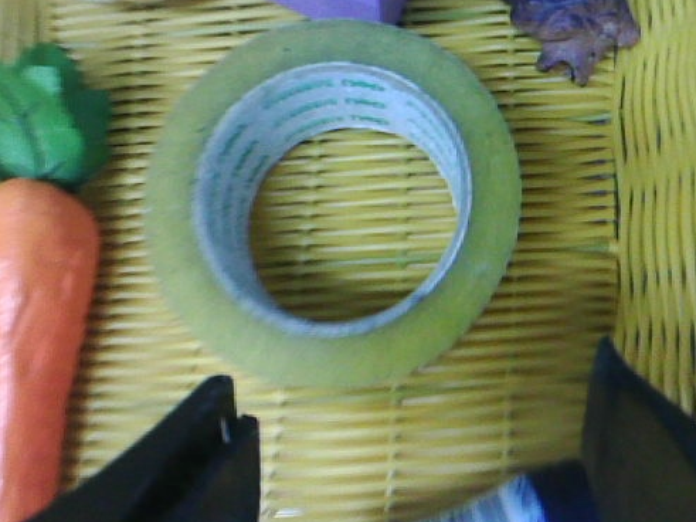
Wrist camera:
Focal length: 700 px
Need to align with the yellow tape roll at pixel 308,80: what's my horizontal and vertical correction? 0.033 m left and 0.038 m up
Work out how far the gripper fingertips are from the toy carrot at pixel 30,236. 0.166 m
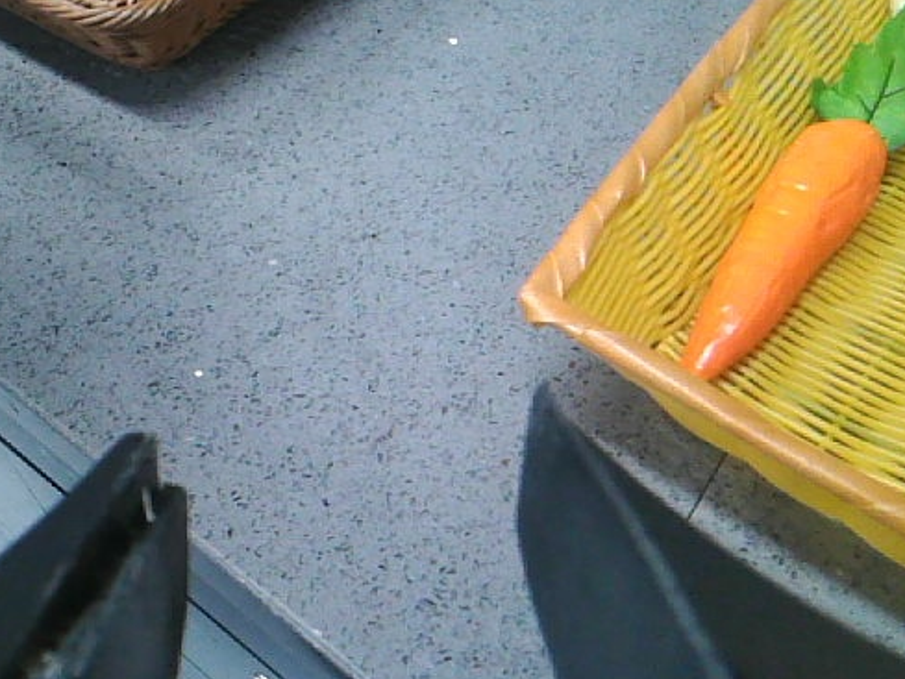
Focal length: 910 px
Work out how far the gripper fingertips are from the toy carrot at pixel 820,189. 0.307 m
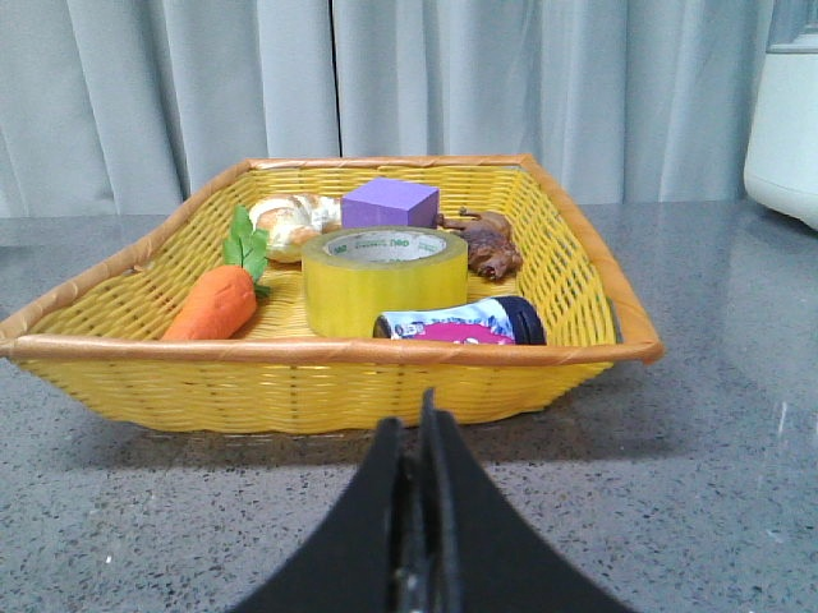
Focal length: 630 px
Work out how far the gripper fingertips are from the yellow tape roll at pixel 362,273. 0.259 m
